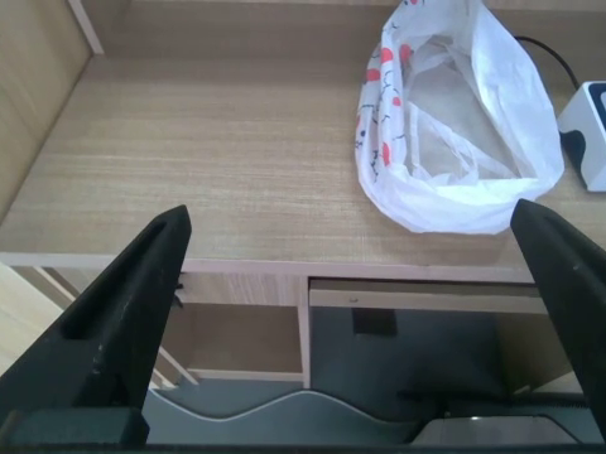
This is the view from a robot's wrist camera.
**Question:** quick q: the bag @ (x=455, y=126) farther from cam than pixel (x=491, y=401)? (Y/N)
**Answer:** N

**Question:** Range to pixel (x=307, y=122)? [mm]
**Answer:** 509 mm

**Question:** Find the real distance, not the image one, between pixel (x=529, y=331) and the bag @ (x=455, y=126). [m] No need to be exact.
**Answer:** 0.63 m

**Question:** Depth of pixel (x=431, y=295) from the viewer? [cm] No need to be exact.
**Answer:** 49 cm

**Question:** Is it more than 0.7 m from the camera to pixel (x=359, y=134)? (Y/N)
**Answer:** N

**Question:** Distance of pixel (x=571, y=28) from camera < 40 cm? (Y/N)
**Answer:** N

